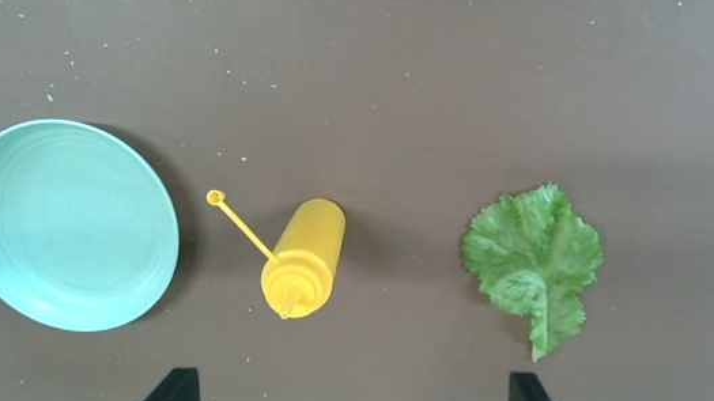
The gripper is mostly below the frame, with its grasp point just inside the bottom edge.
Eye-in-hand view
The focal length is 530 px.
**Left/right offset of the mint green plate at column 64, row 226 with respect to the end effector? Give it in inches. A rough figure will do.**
To line the gripper up with the mint green plate at column 64, row 226, it needs to move 12 inches to the left.

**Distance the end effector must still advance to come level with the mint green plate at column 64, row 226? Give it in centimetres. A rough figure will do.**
To be level with the mint green plate at column 64, row 226, the gripper must still advance 33 centimetres.

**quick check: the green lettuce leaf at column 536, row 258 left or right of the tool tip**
The green lettuce leaf at column 536, row 258 lies to the gripper's right.

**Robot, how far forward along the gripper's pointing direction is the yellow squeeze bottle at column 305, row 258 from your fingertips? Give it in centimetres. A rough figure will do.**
The axial distance from the jaws to the yellow squeeze bottle at column 305, row 258 is 19 centimetres.

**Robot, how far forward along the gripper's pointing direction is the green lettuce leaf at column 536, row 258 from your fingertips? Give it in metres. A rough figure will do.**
The along-axis distance from the fingertips to the green lettuce leaf at column 536, row 258 works out to 0.32 metres.

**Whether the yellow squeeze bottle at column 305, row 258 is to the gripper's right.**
no

